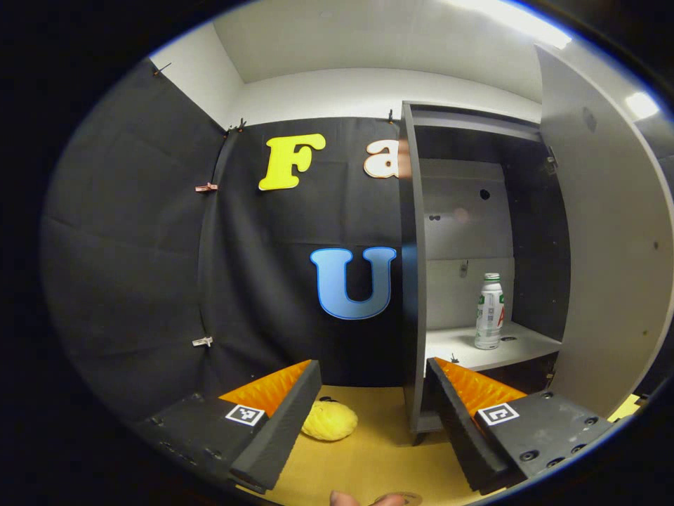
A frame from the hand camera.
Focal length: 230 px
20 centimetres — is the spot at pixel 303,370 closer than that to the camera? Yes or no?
Yes.
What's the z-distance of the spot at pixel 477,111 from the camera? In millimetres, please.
Roughly 352 millimetres.
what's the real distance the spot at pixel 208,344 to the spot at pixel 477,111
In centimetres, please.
That's roughly 127.7 centimetres.
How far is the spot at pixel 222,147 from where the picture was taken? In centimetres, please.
Depth: 92.4 centimetres.
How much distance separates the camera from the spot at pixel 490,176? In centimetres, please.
Its depth is about 60.7 centimetres.
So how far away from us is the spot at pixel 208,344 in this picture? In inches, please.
The camera is 30.7 inches from the spot at pixel 208,344.
